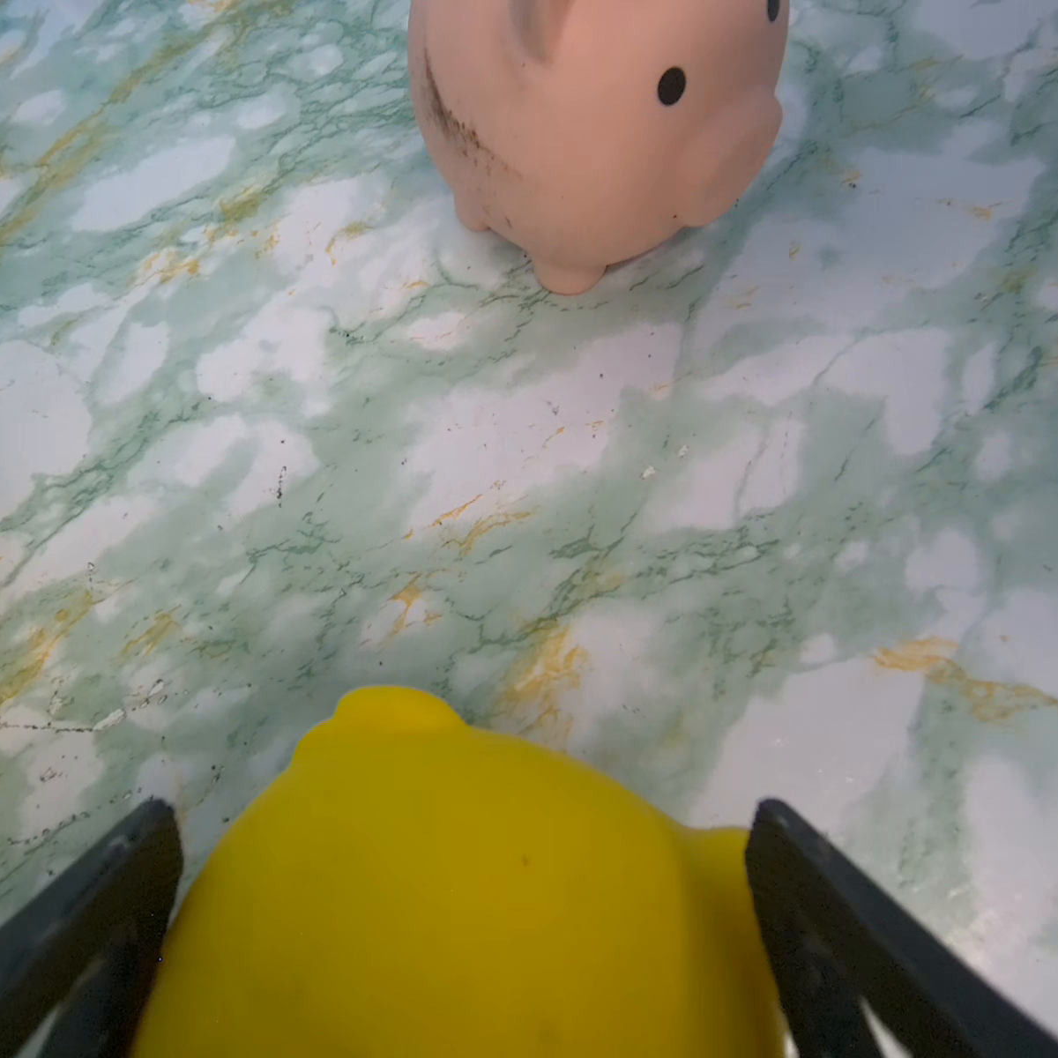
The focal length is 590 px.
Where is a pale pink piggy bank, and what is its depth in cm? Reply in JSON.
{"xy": [595, 112], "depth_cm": 15.2}
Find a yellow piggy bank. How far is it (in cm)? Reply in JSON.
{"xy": [443, 897], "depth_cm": 7.1}
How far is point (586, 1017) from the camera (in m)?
0.07
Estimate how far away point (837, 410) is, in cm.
18.3
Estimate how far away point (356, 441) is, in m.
0.21
